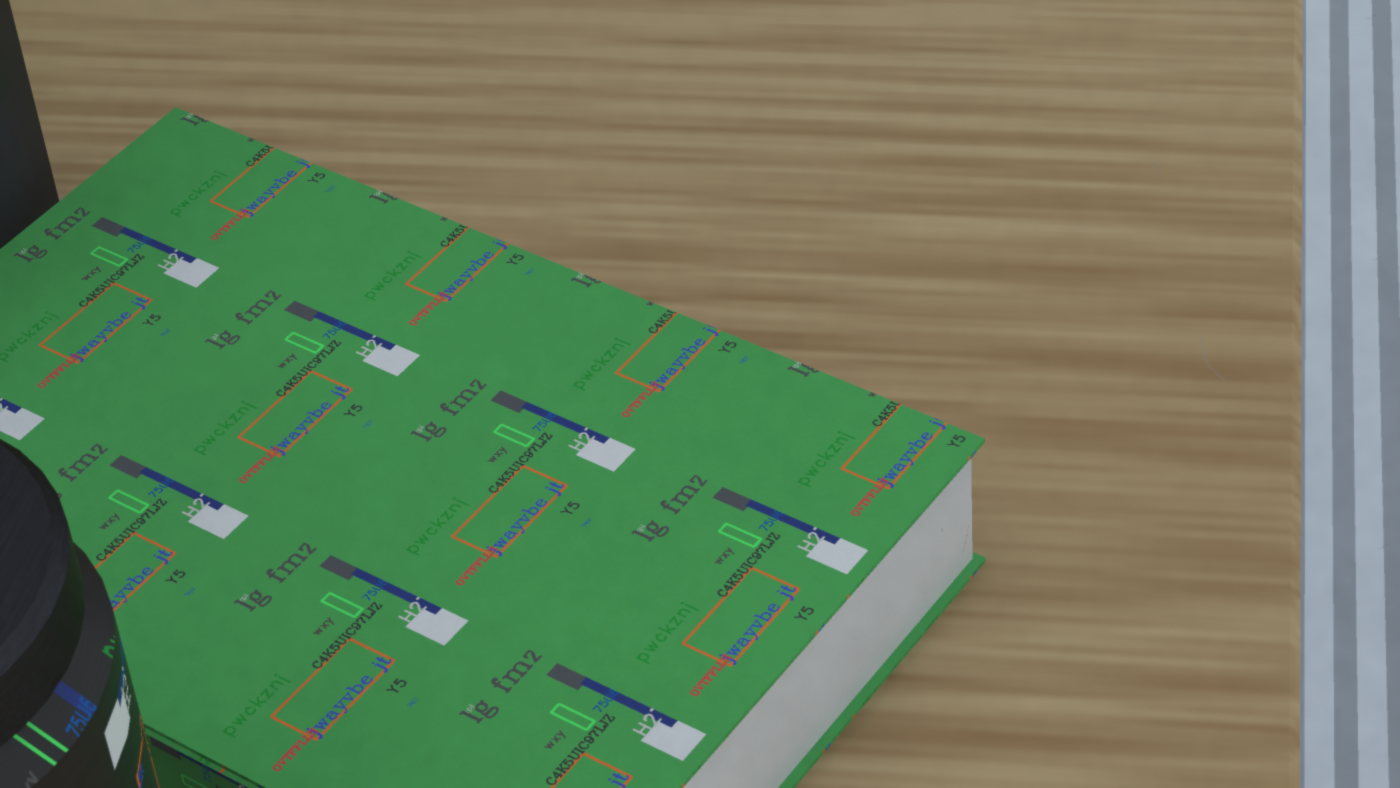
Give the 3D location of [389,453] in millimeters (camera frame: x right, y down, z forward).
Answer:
(-57, 11, 611)

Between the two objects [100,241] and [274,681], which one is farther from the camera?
[100,241]

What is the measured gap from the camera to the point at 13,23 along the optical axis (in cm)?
66.7

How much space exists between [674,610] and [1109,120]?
196mm

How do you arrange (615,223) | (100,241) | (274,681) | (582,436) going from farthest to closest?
1. (615,223)
2. (100,241)
3. (582,436)
4. (274,681)

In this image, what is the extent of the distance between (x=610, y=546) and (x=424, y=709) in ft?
0.157

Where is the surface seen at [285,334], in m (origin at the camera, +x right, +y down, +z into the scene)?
(-0.079, -0.011, 0.637)

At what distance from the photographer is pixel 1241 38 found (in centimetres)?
73.9

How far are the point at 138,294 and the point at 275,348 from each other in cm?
3.4

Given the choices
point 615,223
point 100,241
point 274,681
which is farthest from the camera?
point 615,223

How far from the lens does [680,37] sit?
75.3 cm

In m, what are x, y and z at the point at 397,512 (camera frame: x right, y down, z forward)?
(-0.054, 0.021, 0.599)

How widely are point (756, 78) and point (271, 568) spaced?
0.200 m

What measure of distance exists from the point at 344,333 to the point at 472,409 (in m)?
0.035

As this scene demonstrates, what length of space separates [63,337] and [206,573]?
2.92 inches

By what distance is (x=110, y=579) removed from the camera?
591 mm

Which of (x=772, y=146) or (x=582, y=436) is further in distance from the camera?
(x=772, y=146)

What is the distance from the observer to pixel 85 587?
1.528 ft

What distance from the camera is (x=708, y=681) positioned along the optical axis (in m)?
0.564

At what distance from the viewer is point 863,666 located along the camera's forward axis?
1.965 feet

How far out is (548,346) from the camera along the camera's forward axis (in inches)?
24.78

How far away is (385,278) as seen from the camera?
64.7cm
